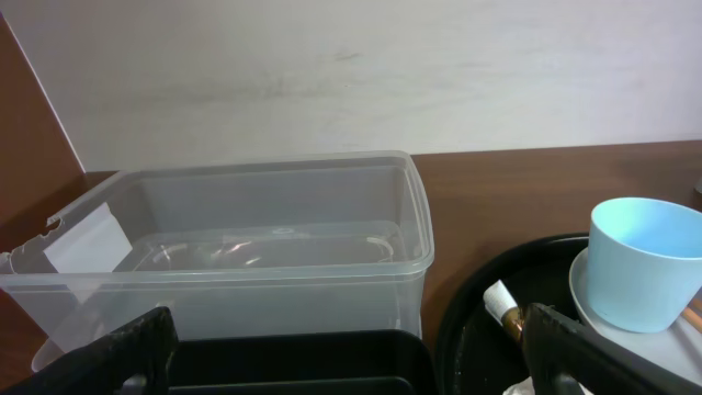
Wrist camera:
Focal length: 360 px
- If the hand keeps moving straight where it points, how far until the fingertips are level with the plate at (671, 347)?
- Approximately 117mm.
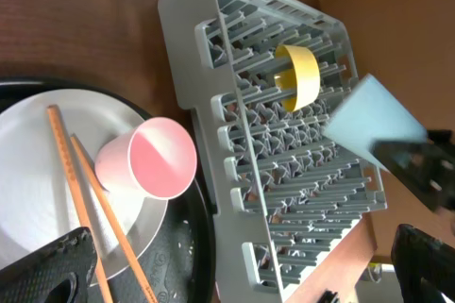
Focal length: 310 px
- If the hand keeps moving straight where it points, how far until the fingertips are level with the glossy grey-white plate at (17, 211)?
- Approximately 134mm.
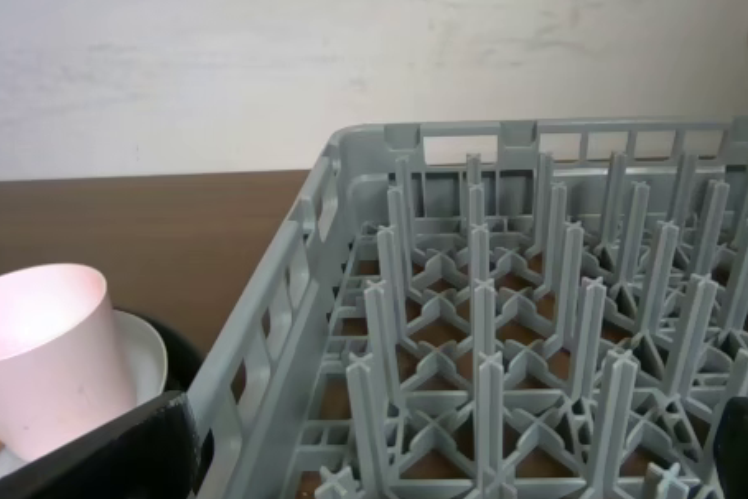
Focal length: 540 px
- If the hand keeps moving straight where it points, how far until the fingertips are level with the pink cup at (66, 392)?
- Approximately 123mm.
